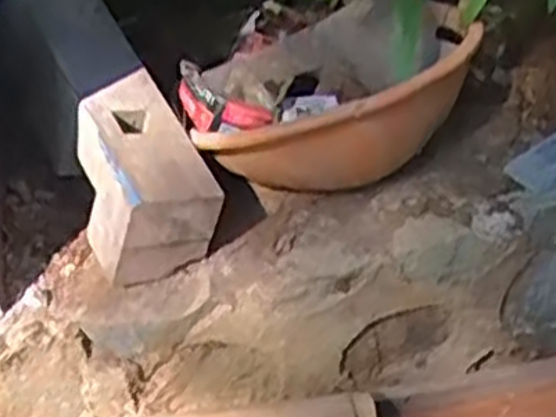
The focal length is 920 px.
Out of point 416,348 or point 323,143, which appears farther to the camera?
point 416,348

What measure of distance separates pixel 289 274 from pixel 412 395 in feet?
0.805

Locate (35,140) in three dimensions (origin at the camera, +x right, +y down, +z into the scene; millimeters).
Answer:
(-328, -92, 1265)

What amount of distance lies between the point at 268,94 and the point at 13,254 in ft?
1.301

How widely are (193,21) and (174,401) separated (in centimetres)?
59.2

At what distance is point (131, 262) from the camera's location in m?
1.086

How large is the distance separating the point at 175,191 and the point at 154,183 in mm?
27

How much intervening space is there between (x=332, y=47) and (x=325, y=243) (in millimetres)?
332

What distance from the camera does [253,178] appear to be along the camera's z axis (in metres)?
1.178

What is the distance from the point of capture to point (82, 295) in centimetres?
111.7

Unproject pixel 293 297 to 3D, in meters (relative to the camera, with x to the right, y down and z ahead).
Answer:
(0.019, 0.109, 1.126)

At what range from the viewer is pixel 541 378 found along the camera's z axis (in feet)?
4.098

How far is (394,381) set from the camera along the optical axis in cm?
126.4

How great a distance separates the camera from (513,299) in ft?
4.106

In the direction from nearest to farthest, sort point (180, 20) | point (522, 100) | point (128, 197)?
point (128, 197) < point (522, 100) < point (180, 20)

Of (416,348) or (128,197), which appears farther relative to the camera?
(416,348)

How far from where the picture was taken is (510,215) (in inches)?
45.58

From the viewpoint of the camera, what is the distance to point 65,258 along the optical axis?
1.161 meters

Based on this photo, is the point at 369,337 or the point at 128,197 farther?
the point at 369,337

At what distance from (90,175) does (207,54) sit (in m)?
0.409

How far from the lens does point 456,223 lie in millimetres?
1156

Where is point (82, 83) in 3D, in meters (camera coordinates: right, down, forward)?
(-0.244, -0.156, 1.167)

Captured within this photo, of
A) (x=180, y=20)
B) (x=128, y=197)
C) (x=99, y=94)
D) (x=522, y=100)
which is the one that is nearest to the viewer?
(x=128, y=197)
